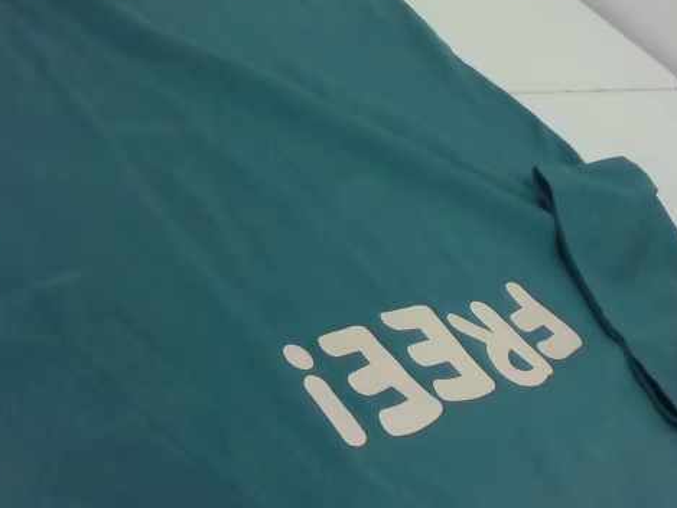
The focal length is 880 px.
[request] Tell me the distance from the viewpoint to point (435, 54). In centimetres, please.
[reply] 62.9 centimetres
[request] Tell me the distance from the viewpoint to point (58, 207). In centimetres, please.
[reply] 34.7 centimetres
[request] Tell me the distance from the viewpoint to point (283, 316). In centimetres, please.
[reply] 35.4 centimetres
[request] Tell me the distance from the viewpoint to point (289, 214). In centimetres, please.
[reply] 41.1 centimetres
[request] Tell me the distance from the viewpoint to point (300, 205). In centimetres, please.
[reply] 42.1 centimetres
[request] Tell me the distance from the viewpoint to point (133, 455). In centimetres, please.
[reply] 27.2 centimetres
